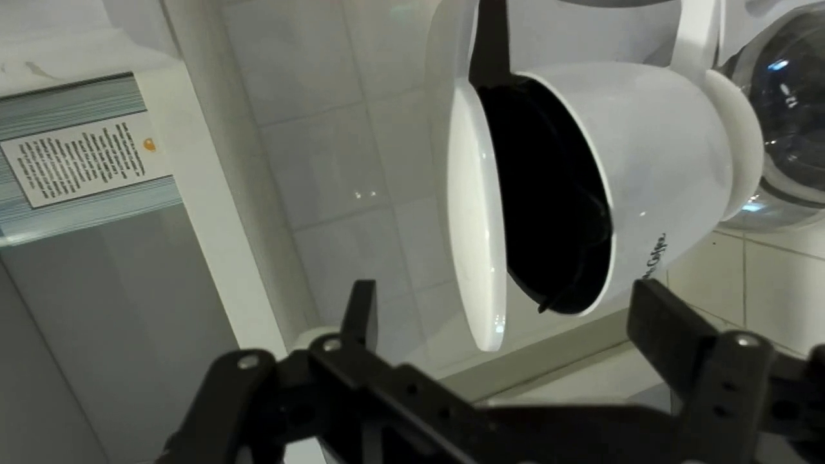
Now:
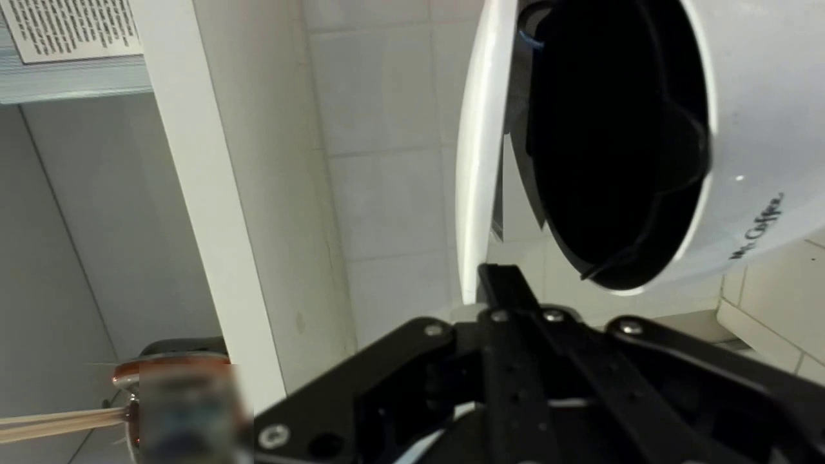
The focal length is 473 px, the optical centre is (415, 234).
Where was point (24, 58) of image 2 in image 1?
[33, 203]
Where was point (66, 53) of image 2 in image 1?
[71, 193]
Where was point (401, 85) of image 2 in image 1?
[348, 158]
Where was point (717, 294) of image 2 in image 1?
hidden
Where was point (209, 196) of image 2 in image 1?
[243, 296]
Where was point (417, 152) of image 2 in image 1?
[372, 213]
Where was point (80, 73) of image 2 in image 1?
[85, 208]
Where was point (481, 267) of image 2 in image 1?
moved
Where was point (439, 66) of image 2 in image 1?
[378, 137]
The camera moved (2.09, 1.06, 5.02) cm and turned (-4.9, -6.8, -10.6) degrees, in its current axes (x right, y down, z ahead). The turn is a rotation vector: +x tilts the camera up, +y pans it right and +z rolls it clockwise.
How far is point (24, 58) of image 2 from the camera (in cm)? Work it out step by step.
Match in image 1: (33, 203)
Lens distortion: small
Corrected for the turn = (33, 203) rotated by (4.9, 6.8, 10.6) degrees = (128, 106)
Shift in x = 128 - 24 = 104 px
Pixels from centre = 128 - 415 = -287 px
Depth = (focal length · move right - pixels from centre · move ahead) / shift = (473 · 2.09 - (-287) · 5.02) / 104 = (988.57 - (-1440.74)) / 104 = 2429.31 / 104 = 23.4 cm
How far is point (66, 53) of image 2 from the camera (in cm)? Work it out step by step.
Match in image 1: (71, 193)
Lens distortion: small
Corrected for the turn = (71, 193) rotated by (4.9, 6.8, 10.6) degrees = (161, 102)
Shift in x = 161 - 66 = 95 px
Pixels from centre = 161 - 415 = -254 px
Depth = (focal length · move right - pixels from centre · move ahead) / shift = (473 · 2.09 - (-254) · 5.02) / 95 = (988.57 - (-1275.08)) / 95 = 2263.65 / 95 = 23.8 cm
